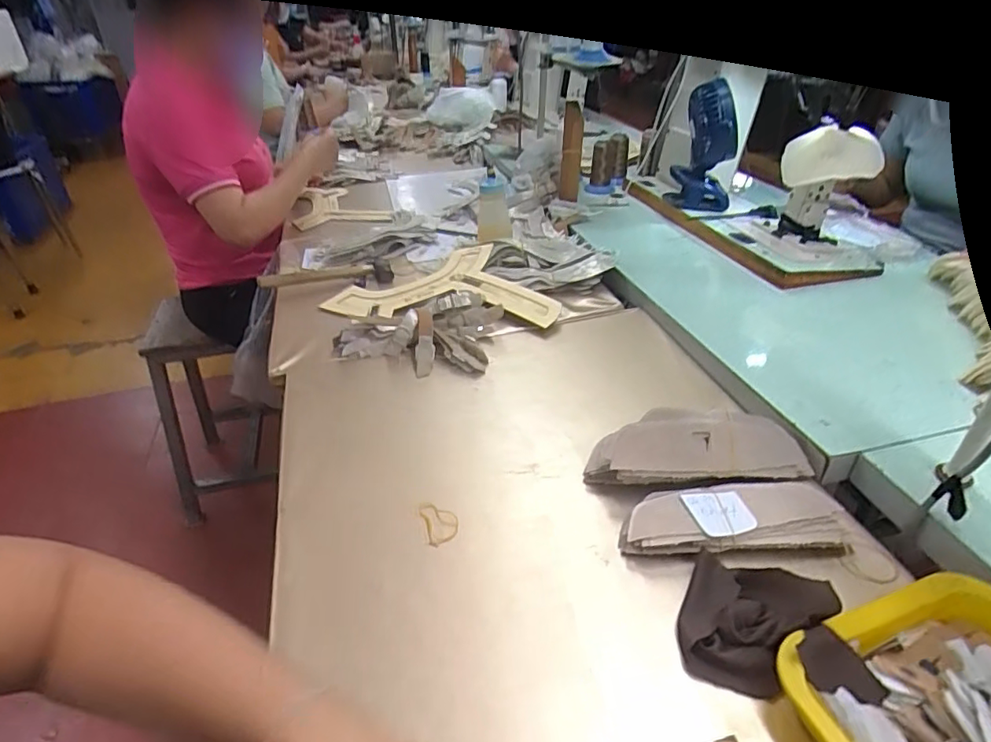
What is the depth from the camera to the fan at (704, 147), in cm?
108.3
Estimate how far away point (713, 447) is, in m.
0.55
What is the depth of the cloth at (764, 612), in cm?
43.6
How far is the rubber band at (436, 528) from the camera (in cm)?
55.1
